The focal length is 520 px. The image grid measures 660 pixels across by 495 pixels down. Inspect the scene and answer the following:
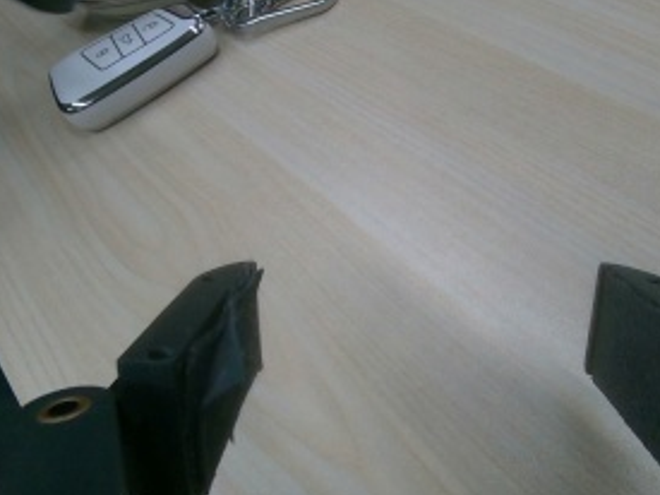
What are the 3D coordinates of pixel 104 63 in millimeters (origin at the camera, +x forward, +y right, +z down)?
(215, -88, -72)

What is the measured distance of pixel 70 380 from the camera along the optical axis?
0.549 ft

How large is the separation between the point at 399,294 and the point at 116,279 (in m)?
0.097

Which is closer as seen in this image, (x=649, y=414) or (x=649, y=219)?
(x=649, y=414)

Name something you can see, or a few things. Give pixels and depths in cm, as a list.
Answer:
- car key [133, 66]: 21.0 cm

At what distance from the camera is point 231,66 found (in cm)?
21.8

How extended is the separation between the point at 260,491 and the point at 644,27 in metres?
0.185

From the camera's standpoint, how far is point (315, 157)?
0.181 meters

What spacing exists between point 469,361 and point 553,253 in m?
0.038

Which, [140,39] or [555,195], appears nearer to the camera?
[555,195]

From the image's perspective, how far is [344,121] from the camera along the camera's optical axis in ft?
0.608

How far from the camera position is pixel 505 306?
0.447 feet

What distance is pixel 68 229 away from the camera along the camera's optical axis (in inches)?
7.89

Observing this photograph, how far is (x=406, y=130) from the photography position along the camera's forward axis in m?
0.175

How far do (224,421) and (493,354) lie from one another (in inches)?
3.03

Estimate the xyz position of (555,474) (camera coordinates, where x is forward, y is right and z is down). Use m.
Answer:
(0.114, 0.052, 0.052)

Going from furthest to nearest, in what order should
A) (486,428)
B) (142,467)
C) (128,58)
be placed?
(128,58), (486,428), (142,467)

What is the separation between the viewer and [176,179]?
196 mm
